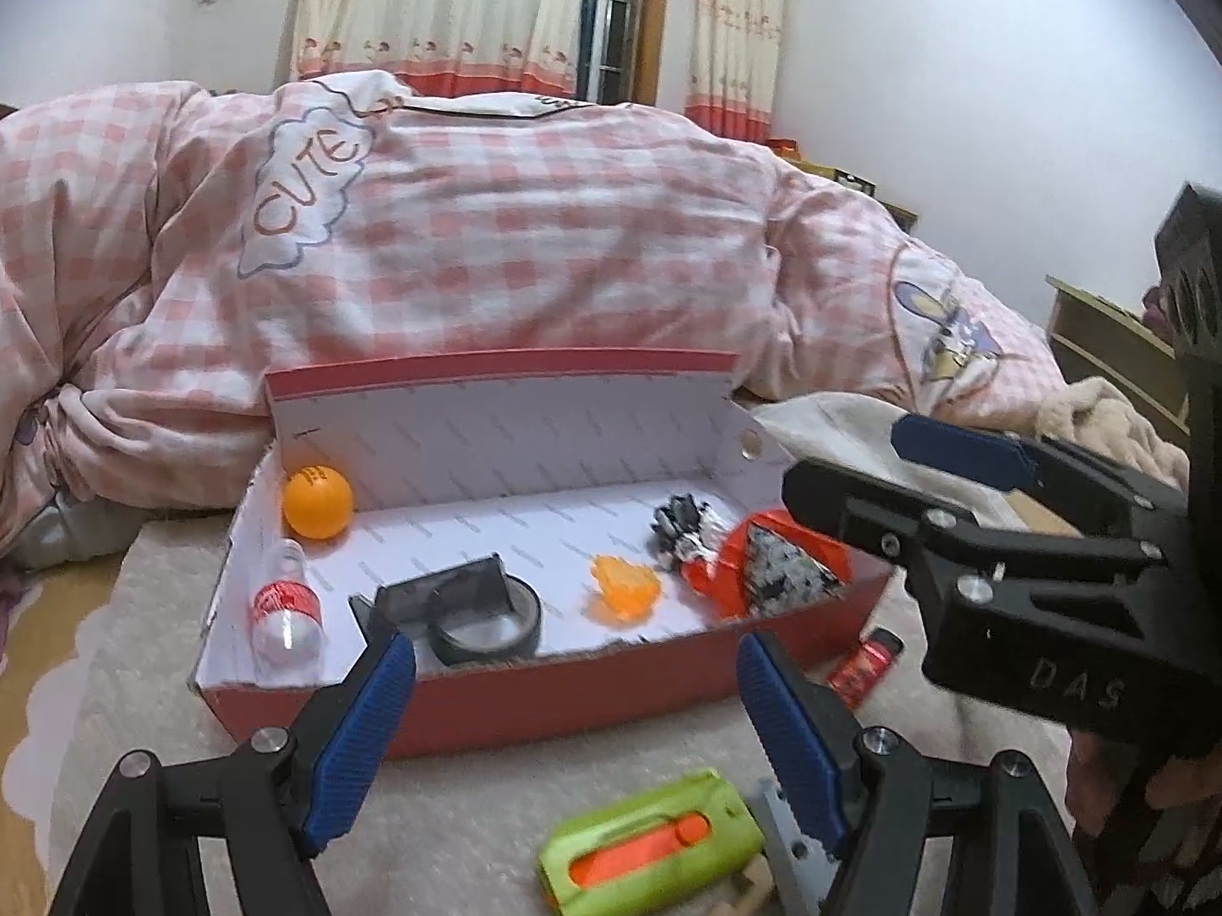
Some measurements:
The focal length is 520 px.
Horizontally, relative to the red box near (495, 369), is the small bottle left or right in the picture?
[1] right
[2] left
[2]
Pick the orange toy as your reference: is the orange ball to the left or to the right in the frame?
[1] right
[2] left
[2]
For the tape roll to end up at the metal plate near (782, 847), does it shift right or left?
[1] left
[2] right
[2]
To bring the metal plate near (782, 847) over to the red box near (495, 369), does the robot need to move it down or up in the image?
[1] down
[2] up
[2]
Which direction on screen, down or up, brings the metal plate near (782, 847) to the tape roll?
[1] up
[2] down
[1]
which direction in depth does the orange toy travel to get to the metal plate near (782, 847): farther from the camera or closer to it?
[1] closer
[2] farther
[1]
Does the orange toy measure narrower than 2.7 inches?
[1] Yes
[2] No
[1]
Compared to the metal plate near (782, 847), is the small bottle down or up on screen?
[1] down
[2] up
[2]
